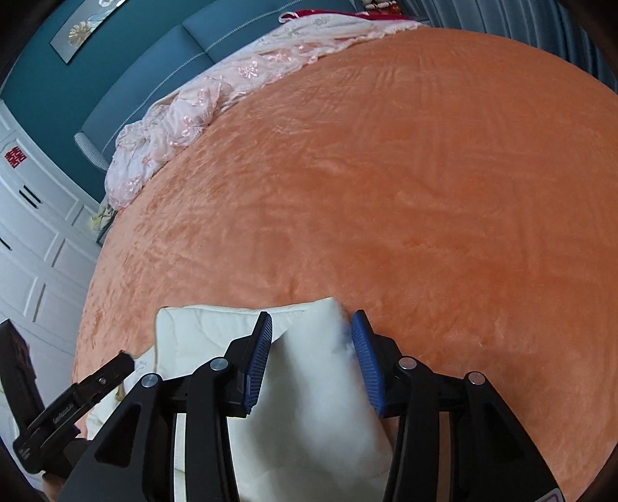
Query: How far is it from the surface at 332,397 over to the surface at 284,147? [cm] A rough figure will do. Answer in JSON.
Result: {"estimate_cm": 32}
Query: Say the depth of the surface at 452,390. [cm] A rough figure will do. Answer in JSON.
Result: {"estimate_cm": 6}
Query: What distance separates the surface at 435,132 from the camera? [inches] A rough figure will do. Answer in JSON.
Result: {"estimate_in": 8}
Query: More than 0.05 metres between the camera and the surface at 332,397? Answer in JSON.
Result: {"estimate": true}
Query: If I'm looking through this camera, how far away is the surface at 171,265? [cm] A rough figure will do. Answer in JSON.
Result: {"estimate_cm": 31}
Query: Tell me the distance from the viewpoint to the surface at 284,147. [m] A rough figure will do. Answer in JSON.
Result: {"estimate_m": 0.32}
